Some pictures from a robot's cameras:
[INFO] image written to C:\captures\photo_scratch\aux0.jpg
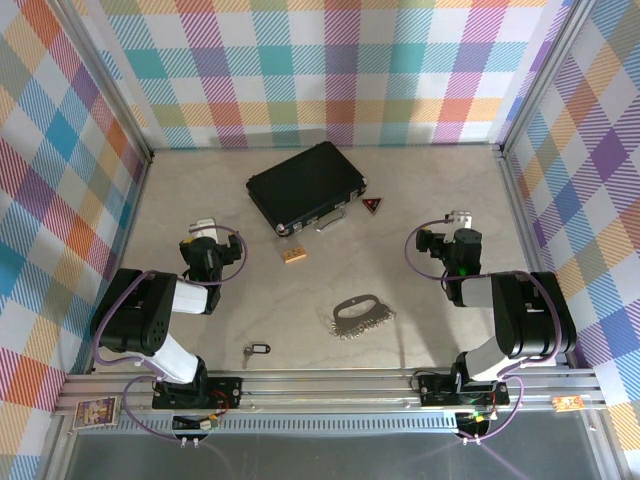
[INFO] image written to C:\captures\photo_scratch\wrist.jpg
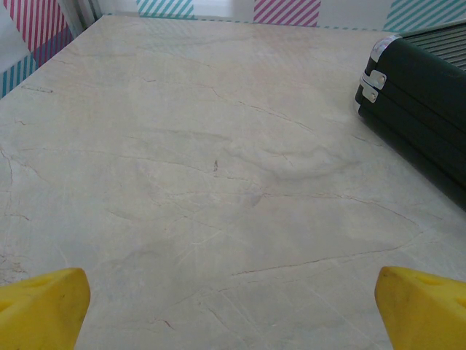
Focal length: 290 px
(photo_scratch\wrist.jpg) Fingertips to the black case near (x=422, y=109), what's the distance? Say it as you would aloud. seventeen centimetres
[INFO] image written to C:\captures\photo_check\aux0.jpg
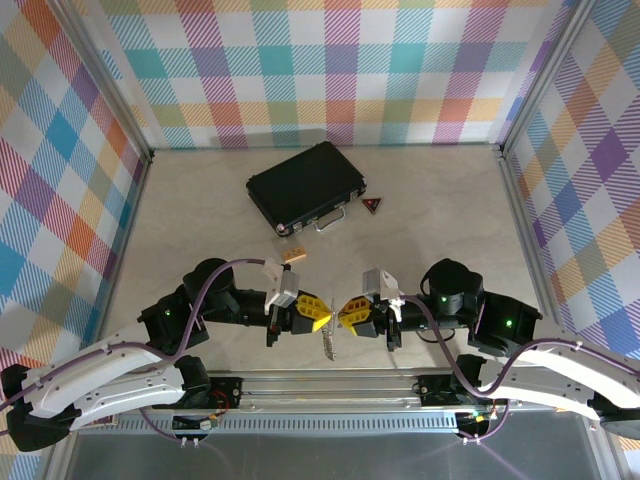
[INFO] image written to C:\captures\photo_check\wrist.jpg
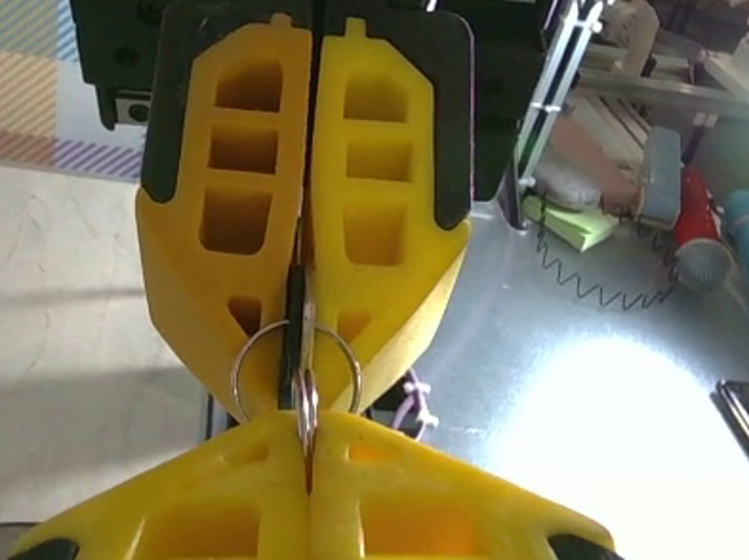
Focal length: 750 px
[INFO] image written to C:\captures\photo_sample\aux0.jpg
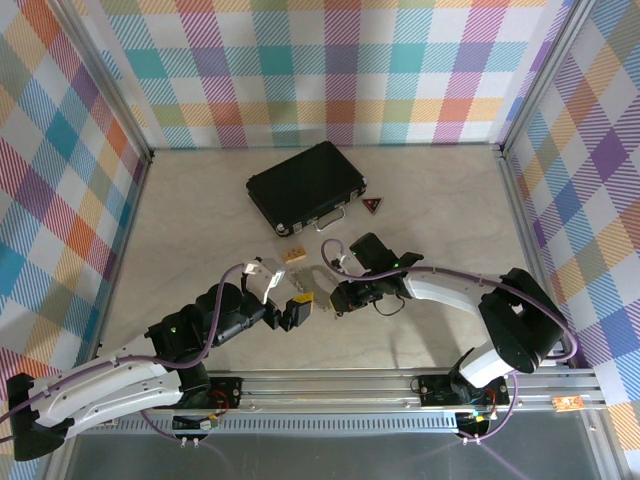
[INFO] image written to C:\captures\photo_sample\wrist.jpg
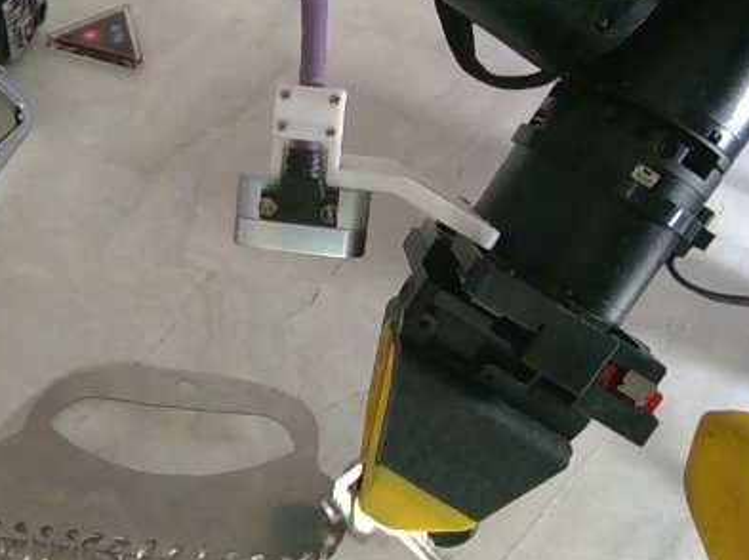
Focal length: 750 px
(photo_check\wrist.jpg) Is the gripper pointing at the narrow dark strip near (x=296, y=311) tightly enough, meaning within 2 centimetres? yes
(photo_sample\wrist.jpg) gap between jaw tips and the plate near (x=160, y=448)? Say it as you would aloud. twenty-four centimetres
